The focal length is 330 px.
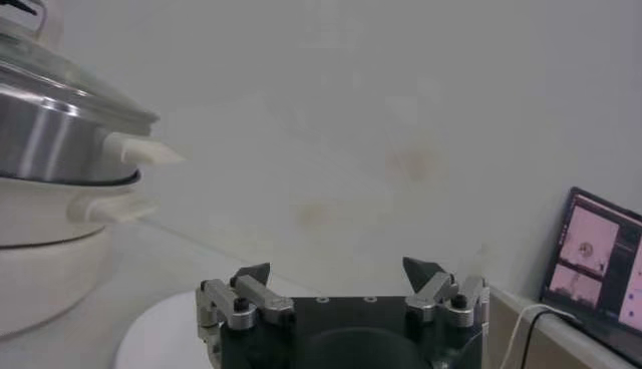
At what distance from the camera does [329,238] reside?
672mm

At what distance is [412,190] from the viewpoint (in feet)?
2.21

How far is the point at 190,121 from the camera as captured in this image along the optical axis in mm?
659

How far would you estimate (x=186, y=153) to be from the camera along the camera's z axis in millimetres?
647

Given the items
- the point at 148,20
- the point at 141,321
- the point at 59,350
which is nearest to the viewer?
the point at 59,350

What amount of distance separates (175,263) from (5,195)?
0.33 metres

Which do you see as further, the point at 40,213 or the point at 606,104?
the point at 606,104

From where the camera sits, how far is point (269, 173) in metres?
0.66

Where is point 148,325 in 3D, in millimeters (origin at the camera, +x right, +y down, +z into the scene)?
(-182, 141, 342)

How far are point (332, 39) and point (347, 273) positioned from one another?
469 millimetres

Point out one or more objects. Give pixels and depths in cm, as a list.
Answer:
- steamer (46, 151): 24.2 cm

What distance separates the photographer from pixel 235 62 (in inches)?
25.91

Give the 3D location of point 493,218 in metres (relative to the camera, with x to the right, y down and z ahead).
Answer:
(0.355, 0.057, 0.690)

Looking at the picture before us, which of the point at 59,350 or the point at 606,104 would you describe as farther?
the point at 606,104

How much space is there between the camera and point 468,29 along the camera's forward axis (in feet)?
2.16

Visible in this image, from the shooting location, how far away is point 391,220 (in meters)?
0.68

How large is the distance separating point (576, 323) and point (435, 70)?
51.6cm

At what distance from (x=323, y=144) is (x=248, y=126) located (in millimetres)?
156
